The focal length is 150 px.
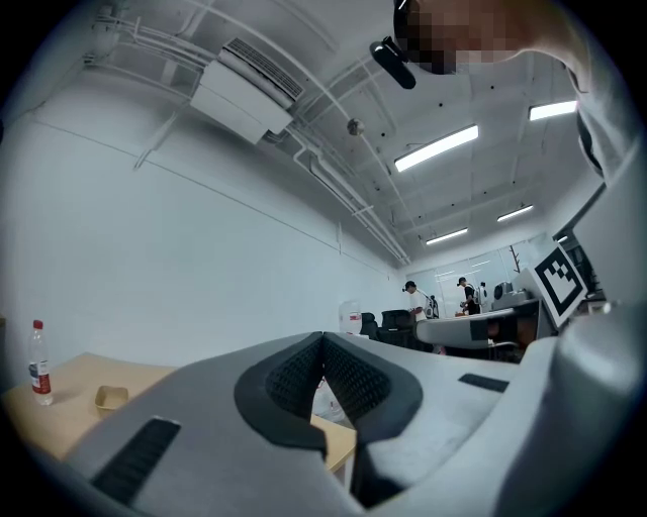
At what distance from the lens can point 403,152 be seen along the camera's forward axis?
7.824 ft

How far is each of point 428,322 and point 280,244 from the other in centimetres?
161.8

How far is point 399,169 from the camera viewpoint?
5.877 ft

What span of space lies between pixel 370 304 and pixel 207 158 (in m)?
3.383

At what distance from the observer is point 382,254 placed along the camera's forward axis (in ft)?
14.593

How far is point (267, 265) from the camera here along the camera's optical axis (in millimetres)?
1432

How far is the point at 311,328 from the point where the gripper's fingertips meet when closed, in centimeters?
170.8

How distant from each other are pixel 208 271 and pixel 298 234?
112.6cm

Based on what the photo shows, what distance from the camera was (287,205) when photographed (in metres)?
1.908

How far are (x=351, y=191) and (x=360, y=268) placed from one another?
1522 millimetres

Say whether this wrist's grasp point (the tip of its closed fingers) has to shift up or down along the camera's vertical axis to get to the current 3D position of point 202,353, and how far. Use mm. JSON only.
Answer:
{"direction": "down", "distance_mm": 611}

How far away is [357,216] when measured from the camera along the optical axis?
2.658 m

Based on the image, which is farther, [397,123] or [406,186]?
[406,186]

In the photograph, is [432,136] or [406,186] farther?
[406,186]

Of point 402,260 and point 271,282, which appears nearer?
point 271,282

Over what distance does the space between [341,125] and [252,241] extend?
2248 millimetres

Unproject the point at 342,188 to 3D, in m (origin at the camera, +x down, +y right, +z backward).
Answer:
(-1.051, 0.289, -2.160)

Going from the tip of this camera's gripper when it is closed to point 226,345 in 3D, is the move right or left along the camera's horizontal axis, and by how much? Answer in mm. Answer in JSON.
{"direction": "left", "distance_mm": 725}

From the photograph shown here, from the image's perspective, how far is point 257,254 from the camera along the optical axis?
1377 mm

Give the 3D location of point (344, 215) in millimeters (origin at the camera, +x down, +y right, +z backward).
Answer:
(-899, 447, -3124)

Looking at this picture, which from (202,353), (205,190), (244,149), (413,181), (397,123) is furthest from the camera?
(413,181)

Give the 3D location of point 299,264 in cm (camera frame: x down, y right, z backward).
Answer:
(6.9, -27.1, -176.8)

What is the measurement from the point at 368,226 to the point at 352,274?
1032 mm

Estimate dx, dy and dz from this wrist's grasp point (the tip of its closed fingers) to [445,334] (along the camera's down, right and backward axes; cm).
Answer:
(1.8, 10.5, 0.0)

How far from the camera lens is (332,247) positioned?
94.74 inches

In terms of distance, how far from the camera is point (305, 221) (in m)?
2.105

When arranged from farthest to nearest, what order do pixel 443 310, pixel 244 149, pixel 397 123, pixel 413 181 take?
pixel 443 310, pixel 413 181, pixel 397 123, pixel 244 149
